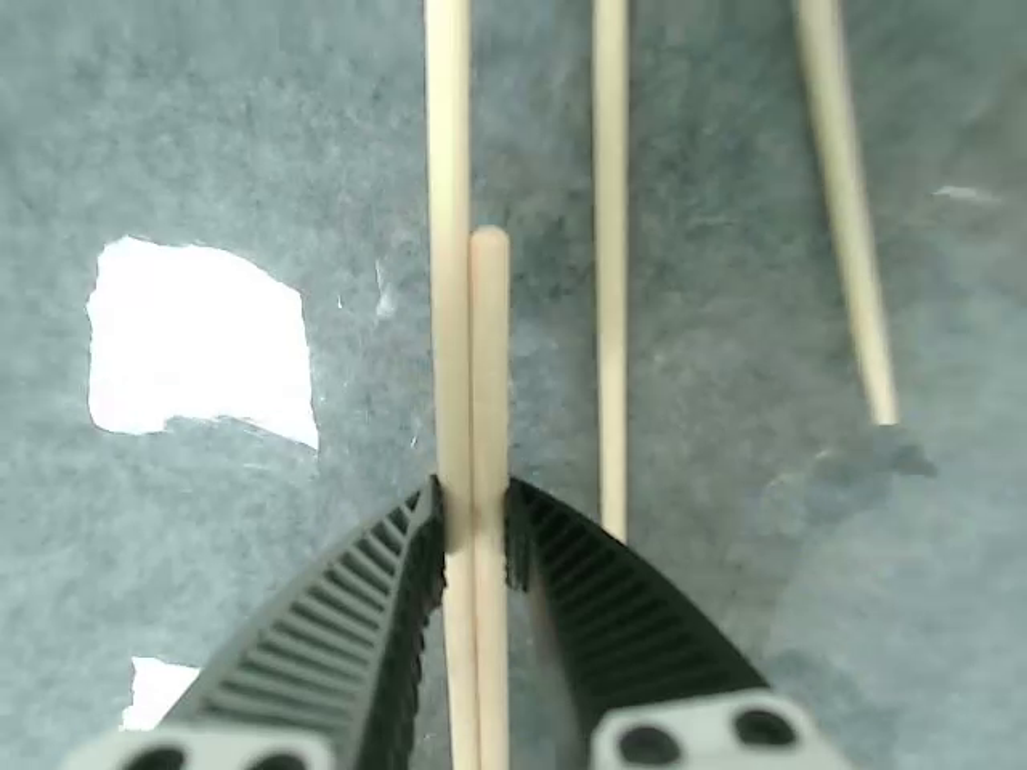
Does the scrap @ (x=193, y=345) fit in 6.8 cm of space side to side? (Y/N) Y.
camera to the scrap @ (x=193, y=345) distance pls 15.9 cm, roughly.
